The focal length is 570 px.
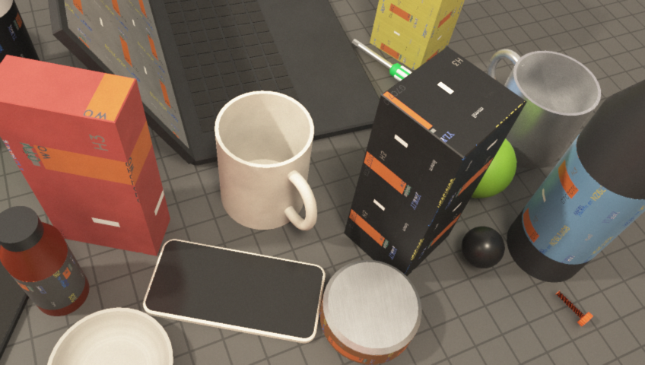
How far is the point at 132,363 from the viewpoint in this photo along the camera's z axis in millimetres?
464

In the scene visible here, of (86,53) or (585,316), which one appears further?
(585,316)

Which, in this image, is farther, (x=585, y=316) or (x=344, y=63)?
(x=344, y=63)

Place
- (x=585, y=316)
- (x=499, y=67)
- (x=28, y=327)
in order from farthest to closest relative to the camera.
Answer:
(x=499, y=67)
(x=585, y=316)
(x=28, y=327)

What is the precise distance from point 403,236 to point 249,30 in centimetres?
34.6

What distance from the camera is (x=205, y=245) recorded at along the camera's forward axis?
1.721 feet

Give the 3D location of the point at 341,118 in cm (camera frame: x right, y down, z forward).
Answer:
(2.0, -7.0, 62.2)

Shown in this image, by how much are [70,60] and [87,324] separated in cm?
32.6

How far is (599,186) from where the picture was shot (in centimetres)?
43.0

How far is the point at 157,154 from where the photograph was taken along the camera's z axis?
1.922ft

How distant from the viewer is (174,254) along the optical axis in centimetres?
51.7

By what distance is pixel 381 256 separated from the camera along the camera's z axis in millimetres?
526

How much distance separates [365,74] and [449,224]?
228 mm

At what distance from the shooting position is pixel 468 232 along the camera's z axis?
538mm

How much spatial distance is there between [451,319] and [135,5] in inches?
18.09

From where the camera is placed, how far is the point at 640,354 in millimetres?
516

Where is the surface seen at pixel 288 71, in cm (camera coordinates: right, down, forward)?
(-3.9, -12.8, 65.4)
